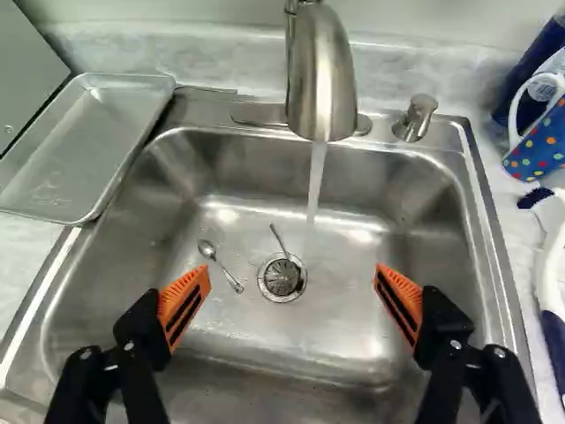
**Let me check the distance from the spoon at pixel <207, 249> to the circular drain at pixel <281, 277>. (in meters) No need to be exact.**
0.18 m

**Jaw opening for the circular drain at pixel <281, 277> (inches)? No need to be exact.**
4 in

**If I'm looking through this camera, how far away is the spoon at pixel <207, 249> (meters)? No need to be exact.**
0.49 m

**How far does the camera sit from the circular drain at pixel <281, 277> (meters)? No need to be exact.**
0.48 m

